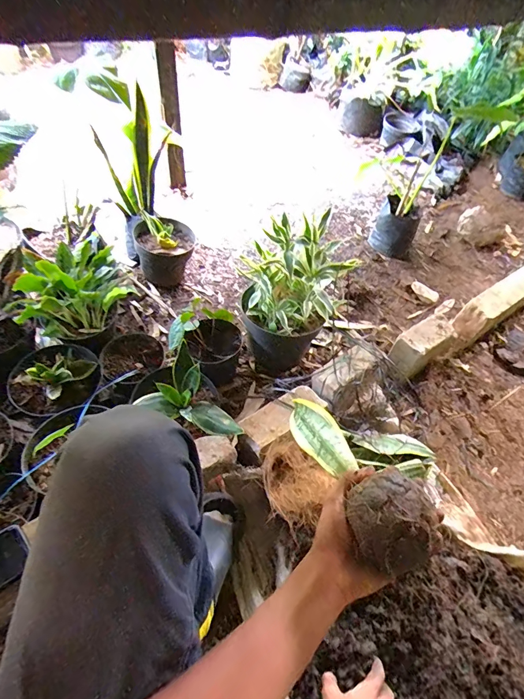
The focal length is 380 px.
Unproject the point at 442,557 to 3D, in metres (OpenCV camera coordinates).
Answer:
(0.344, 0.397, 0.733)

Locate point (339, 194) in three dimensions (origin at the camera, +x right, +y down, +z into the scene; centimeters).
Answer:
(33.7, -67.4, 167.2)

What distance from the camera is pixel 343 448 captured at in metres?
0.526

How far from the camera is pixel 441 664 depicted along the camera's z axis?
0.594m

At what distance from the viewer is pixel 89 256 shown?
1.014m

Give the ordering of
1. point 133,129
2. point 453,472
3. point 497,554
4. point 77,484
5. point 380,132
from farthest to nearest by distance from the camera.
point 380,132 > point 133,129 > point 453,472 > point 497,554 > point 77,484

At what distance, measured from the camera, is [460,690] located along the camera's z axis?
58.4 centimetres

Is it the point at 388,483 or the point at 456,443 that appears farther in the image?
the point at 456,443

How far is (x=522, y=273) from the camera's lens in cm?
113.7

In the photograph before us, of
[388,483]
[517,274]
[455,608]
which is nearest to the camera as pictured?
[388,483]

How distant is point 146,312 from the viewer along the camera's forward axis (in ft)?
3.706

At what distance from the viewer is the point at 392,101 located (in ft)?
6.284

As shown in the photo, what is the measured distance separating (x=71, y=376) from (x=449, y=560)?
84.1 centimetres

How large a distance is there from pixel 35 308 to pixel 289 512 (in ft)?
2.026

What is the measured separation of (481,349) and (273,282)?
0.678 m

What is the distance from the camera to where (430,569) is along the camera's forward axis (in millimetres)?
661

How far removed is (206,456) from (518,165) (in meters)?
1.969

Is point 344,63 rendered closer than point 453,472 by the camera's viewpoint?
No

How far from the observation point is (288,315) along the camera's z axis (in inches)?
35.47

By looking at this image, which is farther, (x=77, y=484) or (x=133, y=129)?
(x=133, y=129)

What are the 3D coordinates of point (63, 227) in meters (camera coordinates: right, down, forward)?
(-0.557, -0.342, 1.081)

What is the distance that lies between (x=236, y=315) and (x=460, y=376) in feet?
2.160

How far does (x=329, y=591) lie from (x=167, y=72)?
1387mm
